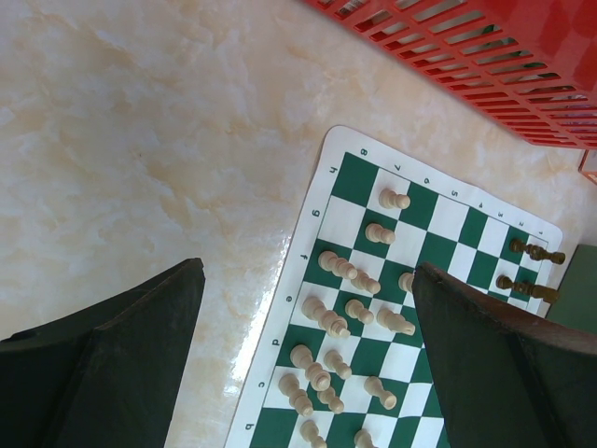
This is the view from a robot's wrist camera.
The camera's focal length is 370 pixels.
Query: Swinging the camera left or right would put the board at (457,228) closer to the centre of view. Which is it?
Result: Right
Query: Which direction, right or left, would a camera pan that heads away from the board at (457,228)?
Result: Left
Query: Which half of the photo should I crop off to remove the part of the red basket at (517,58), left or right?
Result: Right
